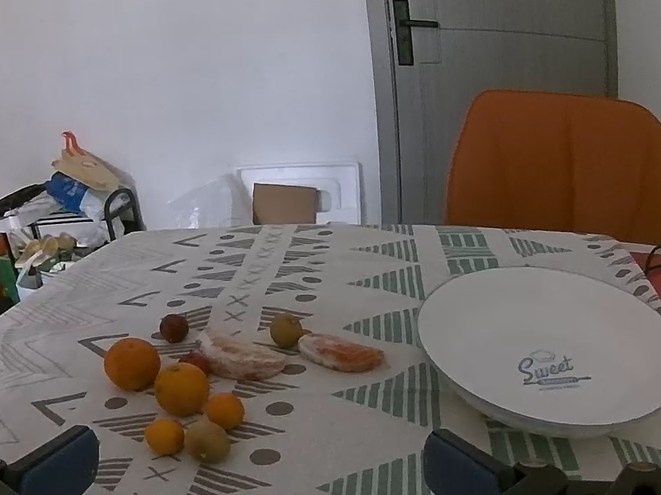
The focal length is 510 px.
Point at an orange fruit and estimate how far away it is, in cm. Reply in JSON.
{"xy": [131, 362], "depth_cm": 36.6}
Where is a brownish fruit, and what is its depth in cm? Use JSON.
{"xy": [207, 442], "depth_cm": 29.5}
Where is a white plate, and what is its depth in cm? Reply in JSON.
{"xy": [551, 353], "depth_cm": 33.9}
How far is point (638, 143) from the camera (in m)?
0.649
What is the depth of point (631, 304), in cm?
32.4
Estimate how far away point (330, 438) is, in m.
0.307
